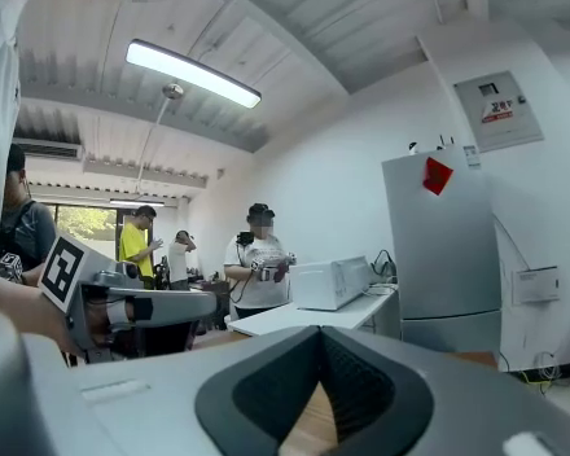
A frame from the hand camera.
The distance from the camera to the point at (491, 301) is 0.57 meters.
The estimated depth of the point at (311, 406) from the camera is 0.34 meters.
As the crow flies, the point at (375, 289) to the point at (204, 281) is 3.31 meters.
Looking through the camera, the point at (375, 289) is about 1.21 meters away.
The camera sees the point at (343, 242) at a depth of 1.82 meters.
From where the picture was taken, the point at (299, 214) is about 2.25 meters away.
For the point at (153, 152) versus the point at (204, 281), closer to the camera is the point at (153, 152).
The Euclidean distance from the point at (491, 301) to the point at (153, 152) measures 4.27 meters.
